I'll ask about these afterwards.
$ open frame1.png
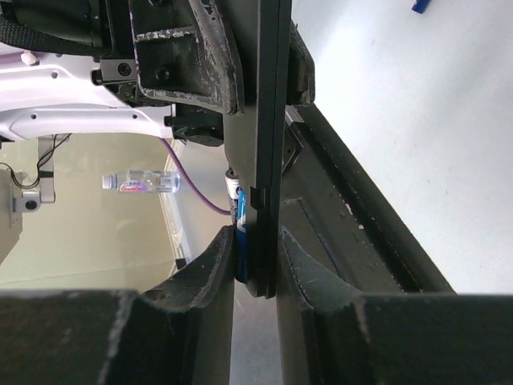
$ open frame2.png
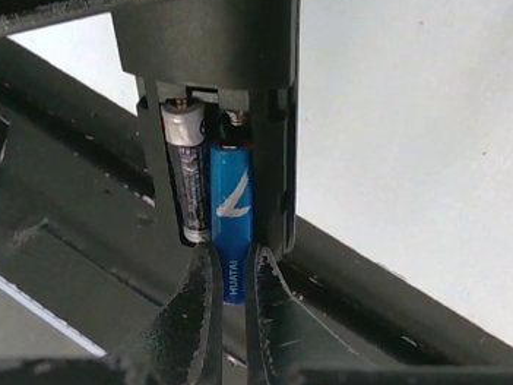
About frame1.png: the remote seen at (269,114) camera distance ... 0.105 meters.
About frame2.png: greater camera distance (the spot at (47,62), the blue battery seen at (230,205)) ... The spot at (47,62).
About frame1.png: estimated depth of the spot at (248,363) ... 0.562 meters.
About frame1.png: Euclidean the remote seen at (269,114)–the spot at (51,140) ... 0.770 meters.
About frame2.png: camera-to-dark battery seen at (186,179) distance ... 0.138 meters.
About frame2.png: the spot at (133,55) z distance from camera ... 0.121 meters.
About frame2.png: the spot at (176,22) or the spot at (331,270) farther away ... The spot at (331,270).
